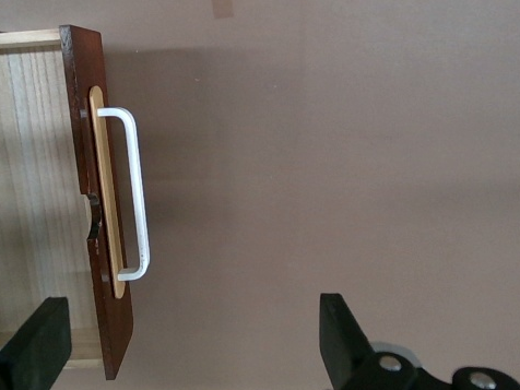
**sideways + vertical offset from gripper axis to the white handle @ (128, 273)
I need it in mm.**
You'd move 77mm left and 109mm down.

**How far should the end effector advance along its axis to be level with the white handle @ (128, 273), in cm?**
22.7cm ahead.

